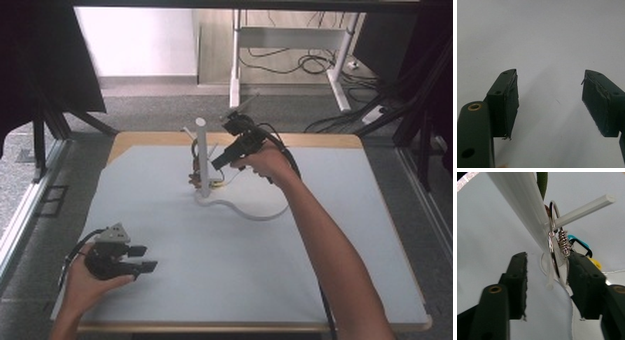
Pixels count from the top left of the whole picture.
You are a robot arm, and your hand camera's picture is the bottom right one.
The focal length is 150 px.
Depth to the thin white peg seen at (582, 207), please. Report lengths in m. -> roughly 0.107 metres
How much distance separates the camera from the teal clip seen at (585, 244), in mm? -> roughly 256 millimetres
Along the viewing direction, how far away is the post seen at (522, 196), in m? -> roughly 0.079 metres
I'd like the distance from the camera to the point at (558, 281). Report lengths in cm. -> roughly 25.1 centimetres
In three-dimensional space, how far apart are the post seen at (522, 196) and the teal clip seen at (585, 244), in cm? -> roughly 19.6 centimetres
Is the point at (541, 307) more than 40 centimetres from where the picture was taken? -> no
